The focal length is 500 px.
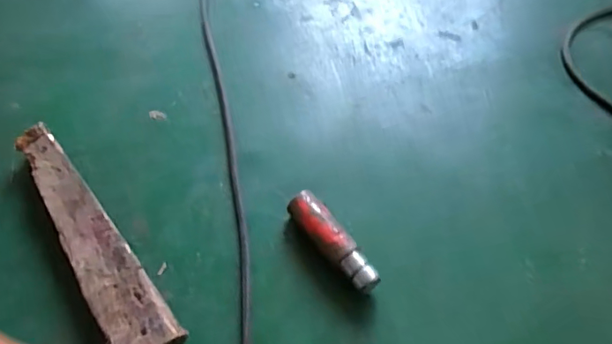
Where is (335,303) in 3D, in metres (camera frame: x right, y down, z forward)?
(0.031, 0.154, 0.605)

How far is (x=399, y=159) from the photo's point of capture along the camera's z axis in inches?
29.46

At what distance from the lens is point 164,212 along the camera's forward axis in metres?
0.661

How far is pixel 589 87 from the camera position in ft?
2.798

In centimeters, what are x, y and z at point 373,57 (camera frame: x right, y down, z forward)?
(11.1, -19.7, 86.3)

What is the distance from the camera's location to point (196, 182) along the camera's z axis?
691 millimetres

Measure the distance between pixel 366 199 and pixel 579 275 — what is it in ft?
0.863

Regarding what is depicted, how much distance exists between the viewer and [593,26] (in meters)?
0.925

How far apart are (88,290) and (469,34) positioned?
2.432 ft

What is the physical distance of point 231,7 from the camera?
92.9 cm

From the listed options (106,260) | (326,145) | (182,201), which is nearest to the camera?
(106,260)

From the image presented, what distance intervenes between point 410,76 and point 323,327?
0.446m

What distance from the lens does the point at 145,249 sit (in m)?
0.632

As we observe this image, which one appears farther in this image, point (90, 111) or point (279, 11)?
point (279, 11)

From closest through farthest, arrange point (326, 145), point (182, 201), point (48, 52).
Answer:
point (182, 201)
point (326, 145)
point (48, 52)

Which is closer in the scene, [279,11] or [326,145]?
[326,145]

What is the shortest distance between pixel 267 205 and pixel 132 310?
218 millimetres

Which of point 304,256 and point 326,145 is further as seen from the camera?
point 326,145

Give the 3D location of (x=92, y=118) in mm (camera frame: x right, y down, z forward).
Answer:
(-353, -87, 776)

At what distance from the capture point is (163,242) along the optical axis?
2.077 ft

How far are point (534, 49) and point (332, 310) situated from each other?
0.582 m

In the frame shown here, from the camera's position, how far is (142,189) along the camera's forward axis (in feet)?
2.276

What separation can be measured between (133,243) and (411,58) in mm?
542
